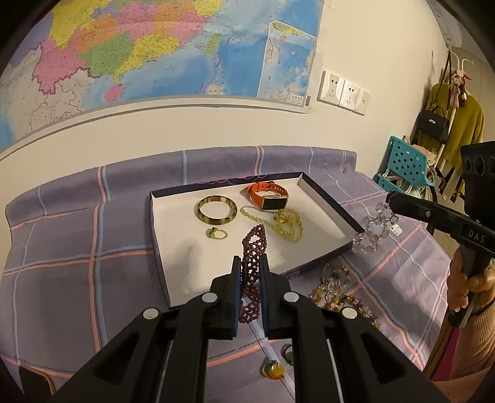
> I need the width of the orange watch. Tell me briefly.
Something like 0.066m.
> Tell me the distance between the camera and the orange watch. Tell me briefly.
About 0.306m from the camera.
